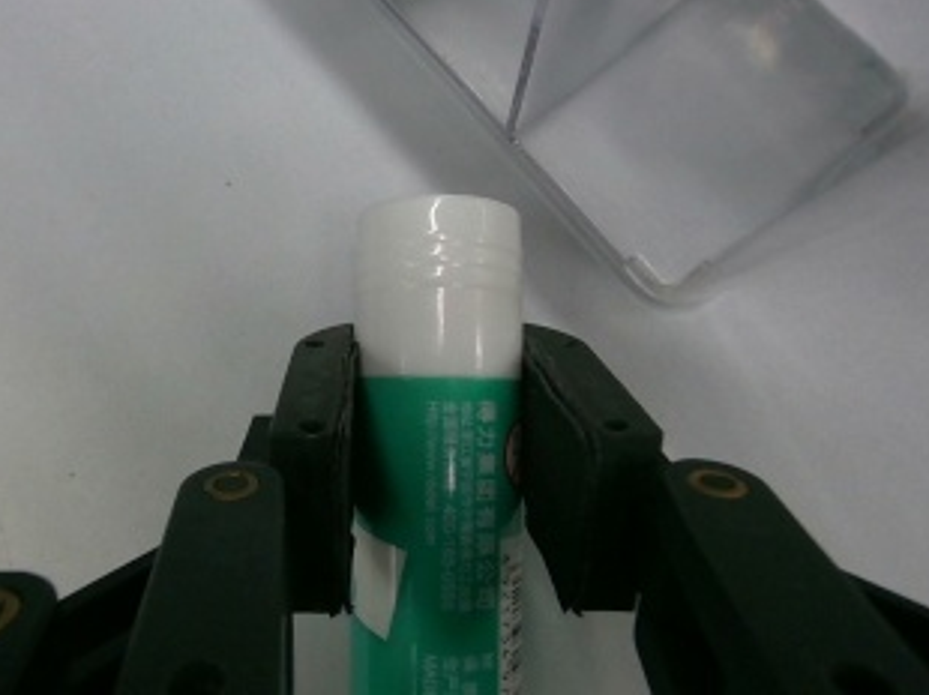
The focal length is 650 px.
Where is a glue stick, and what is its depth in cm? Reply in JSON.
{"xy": [436, 627], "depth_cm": 7.3}
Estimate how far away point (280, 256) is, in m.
0.120
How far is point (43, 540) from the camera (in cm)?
11.8
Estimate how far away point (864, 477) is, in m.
0.106
